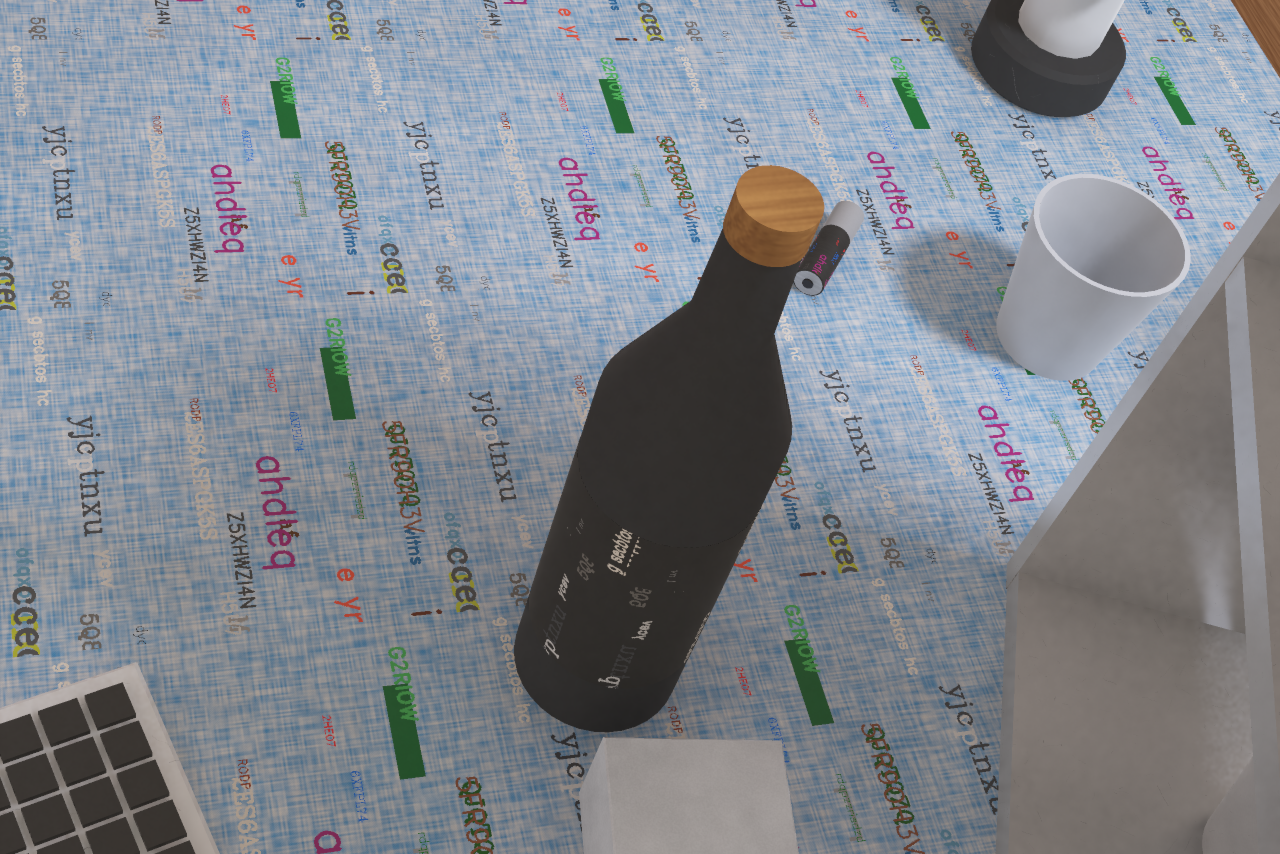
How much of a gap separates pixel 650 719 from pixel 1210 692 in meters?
0.276

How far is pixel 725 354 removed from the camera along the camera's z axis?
24.73 inches

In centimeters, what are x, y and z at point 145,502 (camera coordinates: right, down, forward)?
(-22.4, 3.4, 81.9)

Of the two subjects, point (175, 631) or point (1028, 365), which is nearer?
point (175, 631)

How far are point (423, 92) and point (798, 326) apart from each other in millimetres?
252

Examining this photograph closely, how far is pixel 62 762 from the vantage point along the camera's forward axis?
718 mm

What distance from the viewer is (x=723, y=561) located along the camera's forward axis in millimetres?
707

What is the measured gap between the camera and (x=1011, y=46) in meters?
1.111

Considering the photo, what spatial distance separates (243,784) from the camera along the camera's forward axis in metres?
0.748

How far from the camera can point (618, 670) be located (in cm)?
75.6

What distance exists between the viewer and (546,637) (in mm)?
766

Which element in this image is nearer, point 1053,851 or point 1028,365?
point 1053,851

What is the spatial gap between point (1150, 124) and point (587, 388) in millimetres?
457

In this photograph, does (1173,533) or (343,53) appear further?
(343,53)

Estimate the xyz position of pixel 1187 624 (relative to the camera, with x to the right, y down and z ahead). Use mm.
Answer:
(270, 97, 890)

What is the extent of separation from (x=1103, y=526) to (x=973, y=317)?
19.6cm

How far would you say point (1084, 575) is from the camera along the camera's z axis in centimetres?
88.0
